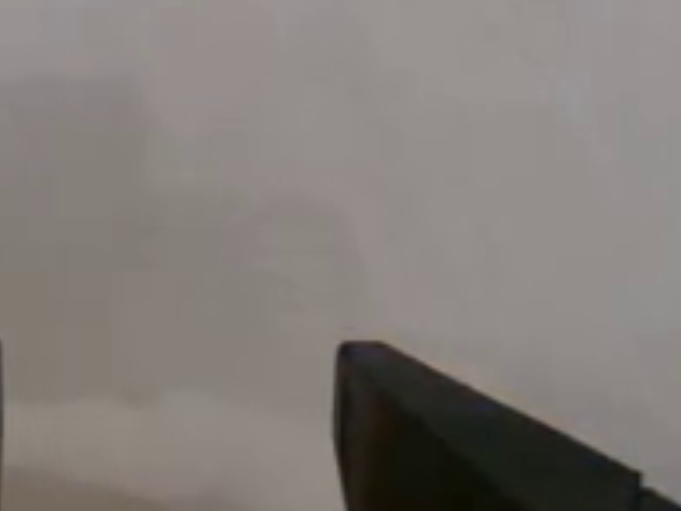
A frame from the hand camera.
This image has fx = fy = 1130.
lens-to-spot at pixel <449, 422> distance:
3 inches
line length the spot at pixel <102, 116> to the spot at pixel <373, 429>:
5 inches
estimated 3D distance, the spot at pixel <449, 422> to the spot at pixel <568, 231>:
5 inches
the spot at pixel <526, 151> depth from viewpoint:
9 inches
sensor-to-spot at pixel <568, 231> distance:
9 inches
Distance (the spot at pixel <526, 151>, the spot at pixel <43, 192>):
3 inches
estimated depth of the spot at pixel <373, 429>:
4 inches
depth of the spot at pixel <276, 179>:
8 inches
